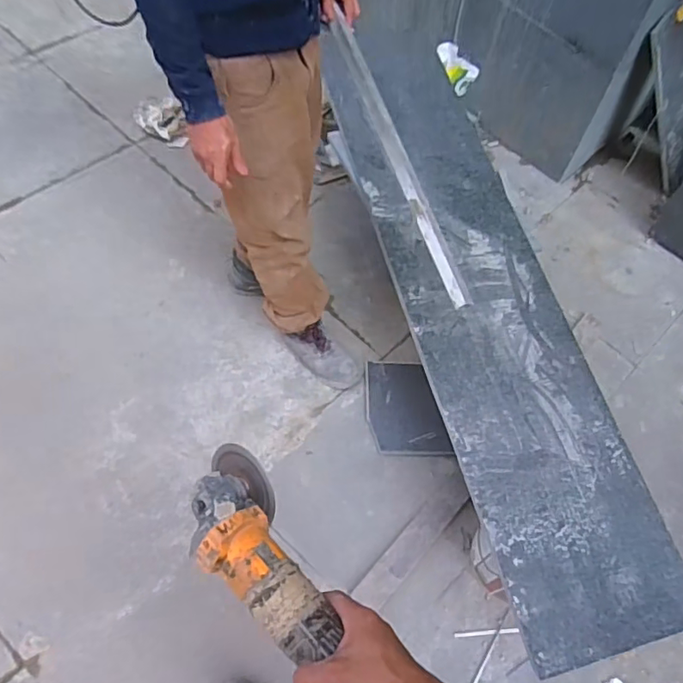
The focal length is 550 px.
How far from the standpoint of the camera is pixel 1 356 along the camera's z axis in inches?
67.74

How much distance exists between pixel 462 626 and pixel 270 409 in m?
0.829

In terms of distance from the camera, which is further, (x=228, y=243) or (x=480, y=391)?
(x=228, y=243)

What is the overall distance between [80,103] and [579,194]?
2031 mm

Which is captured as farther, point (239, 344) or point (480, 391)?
point (239, 344)

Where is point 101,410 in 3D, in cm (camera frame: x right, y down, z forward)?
(-67.5, 21.3, 161.5)

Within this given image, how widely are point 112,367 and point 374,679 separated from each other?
1493mm

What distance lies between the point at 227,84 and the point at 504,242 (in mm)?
829

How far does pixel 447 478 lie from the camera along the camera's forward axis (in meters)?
1.550

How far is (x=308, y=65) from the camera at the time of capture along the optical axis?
123.9 cm

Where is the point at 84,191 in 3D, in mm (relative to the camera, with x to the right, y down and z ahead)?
(-897, -502, 2159)

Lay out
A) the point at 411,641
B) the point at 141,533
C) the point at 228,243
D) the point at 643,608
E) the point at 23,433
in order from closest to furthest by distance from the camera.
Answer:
the point at 643,608
the point at 411,641
the point at 141,533
the point at 23,433
the point at 228,243

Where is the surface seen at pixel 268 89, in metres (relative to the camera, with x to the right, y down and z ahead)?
(-0.129, -0.461, 1.152)

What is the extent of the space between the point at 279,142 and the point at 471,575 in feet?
3.752

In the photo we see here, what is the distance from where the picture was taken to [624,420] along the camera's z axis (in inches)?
68.84

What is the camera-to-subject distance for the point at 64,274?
1949 mm

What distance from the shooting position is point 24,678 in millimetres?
1217

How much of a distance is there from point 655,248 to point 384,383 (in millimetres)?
1326

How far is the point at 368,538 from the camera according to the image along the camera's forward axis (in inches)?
56.85

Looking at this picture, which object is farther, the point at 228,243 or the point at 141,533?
the point at 228,243

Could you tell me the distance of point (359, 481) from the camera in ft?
5.049

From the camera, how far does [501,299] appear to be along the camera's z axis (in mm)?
1454

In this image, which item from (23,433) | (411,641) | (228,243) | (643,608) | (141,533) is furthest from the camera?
(228,243)
